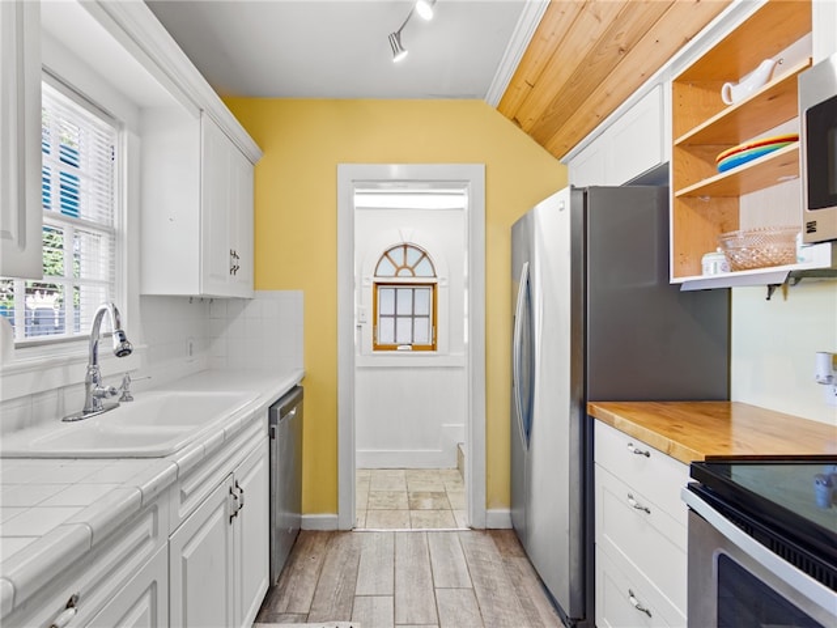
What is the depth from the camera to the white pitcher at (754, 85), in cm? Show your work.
Edges: (720, 97), (781, 62)
Actual size across the line of sight ≈ 21.6 cm
Apparent size = √((781 − 720)² + (97 − 62)²) = 70 px
Focal length ≈ 470 px
Distance from the camera = focal length × actual size / apparent size = 470 × 21.6 / 70 = 145.0 cm
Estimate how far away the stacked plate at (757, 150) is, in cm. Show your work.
Edges: (716, 168), (797, 133)
Actual size across the line of sight ≈ 27.0 cm
Apparent size = √((797 − 716)² + (168 − 133)²) = 88 px
Distance from the camera = focal length × actual size / apparent size = 470 × 27.0 / 88 = 144.2 cm
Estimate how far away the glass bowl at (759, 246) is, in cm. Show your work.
Edges: (719, 243), (799, 234)
Actual size across the line of sight ≈ 25.3 cm
Apparent size = √((799 − 719)² + (243 − 234)²) = 81 px
Distance from the camera = focal length × actual size / apparent size = 470 × 25.3 / 81 = 146.8 cm
